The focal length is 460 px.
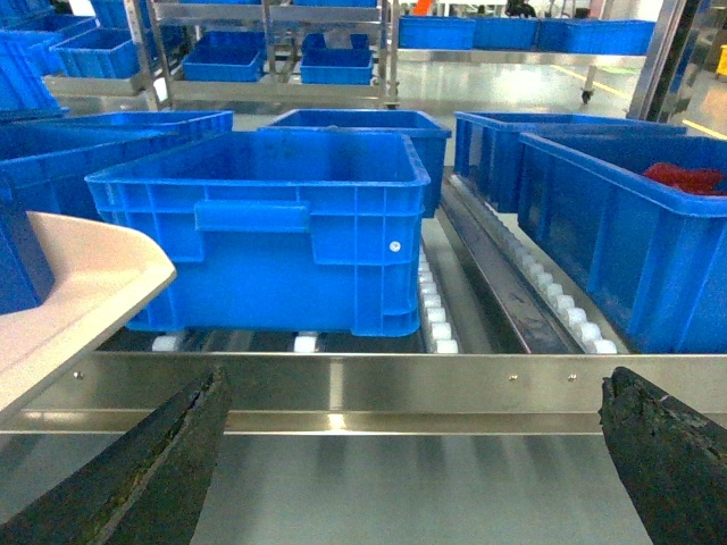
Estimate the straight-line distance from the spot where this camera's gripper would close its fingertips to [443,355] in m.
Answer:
0.32

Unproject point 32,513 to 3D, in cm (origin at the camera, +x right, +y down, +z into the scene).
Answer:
(-4.6, 3.1, 6.1)

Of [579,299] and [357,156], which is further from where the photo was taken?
[357,156]

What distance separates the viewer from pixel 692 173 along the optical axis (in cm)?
72.3

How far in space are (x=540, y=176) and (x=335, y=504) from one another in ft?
2.05

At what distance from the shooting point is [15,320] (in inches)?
10.95

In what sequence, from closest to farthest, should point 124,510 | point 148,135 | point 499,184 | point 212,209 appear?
point 124,510 < point 212,209 < point 148,135 < point 499,184

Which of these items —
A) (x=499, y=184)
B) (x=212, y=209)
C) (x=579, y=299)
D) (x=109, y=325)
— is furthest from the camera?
(x=499, y=184)

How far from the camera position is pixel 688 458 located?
75mm

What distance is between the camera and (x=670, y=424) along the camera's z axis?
3.19 inches

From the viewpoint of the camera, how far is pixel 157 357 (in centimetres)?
40.4

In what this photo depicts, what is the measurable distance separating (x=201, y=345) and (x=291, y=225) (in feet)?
0.59

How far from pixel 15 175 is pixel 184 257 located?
240 millimetres

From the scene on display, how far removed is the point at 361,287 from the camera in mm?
448

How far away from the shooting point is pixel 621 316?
1.641 ft

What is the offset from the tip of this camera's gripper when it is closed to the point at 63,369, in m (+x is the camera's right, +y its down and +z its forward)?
(-0.168, 0.022, 0.131)

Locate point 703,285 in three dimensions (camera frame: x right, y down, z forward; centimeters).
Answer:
(30.4, 0.2, 41.4)

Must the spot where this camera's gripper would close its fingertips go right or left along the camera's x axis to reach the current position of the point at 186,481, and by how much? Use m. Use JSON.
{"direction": "left", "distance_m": 0.042}

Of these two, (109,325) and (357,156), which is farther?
(357,156)

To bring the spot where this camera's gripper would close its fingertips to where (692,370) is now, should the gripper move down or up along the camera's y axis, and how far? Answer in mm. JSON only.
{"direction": "down", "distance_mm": 59}

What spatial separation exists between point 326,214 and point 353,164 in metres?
0.43

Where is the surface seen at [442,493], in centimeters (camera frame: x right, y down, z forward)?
(11.6, 34.9, 75.1)

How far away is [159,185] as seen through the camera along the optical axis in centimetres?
40.5

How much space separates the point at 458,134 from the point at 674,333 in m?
0.87

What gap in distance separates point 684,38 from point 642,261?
82.9 centimetres

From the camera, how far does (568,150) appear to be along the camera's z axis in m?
0.62

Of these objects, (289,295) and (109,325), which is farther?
(289,295)
